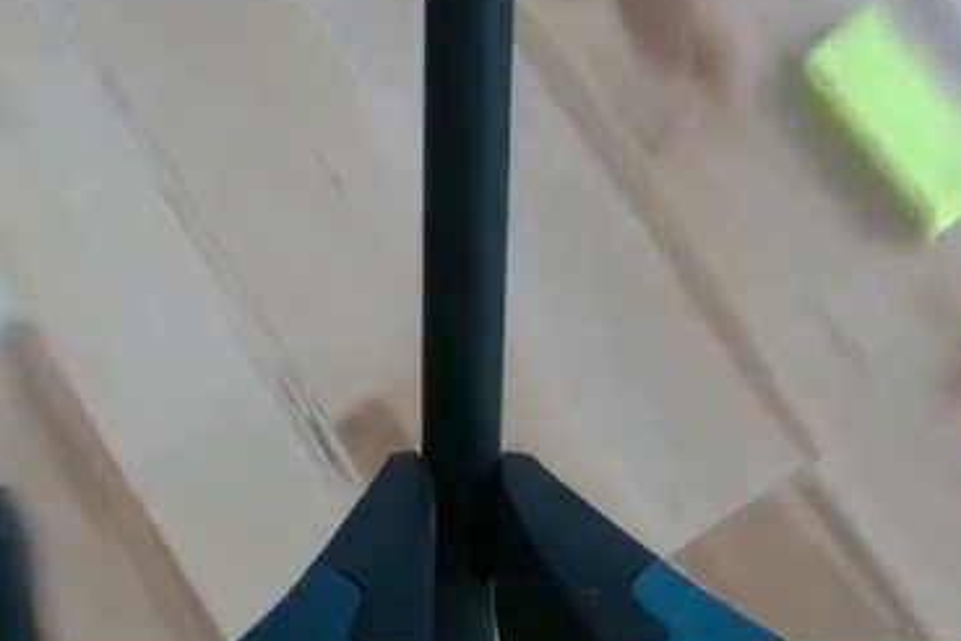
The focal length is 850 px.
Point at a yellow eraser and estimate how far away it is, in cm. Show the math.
Pixel: (902, 123)
Opposite edges: (865, 150), (943, 89)
Size in pixels = √((943 − 865)² + (150 − 89)²) = 99 px
Actual size ≈ 2.1 cm
Distance = focal length × actual size ÷ size in pixels = 850 × 2.1 ÷ 99 = 18.0 cm
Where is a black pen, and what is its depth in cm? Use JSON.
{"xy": [467, 188], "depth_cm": 9.1}
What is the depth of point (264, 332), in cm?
17.4
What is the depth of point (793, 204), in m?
0.176
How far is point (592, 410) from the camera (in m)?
0.173
